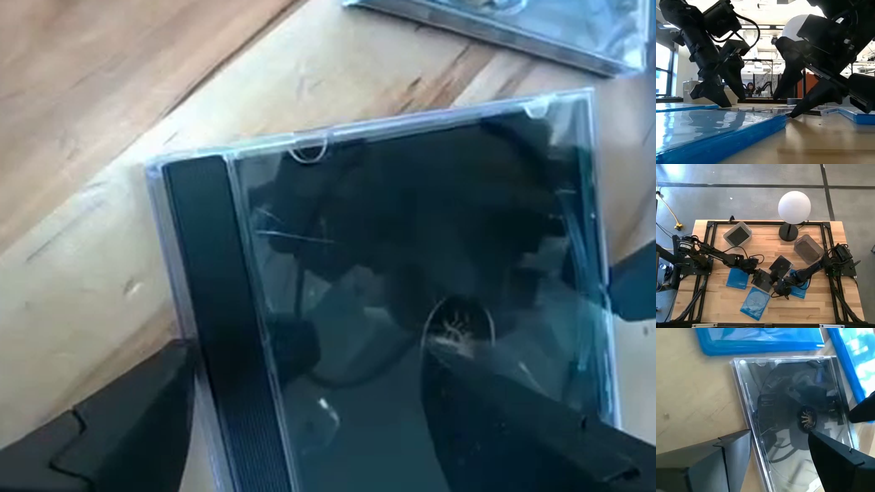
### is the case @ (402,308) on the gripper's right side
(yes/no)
Yes

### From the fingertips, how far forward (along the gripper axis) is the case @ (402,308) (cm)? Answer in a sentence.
The along-axis distance from the fingertips to the case @ (402,308) works out to 3 centimetres.

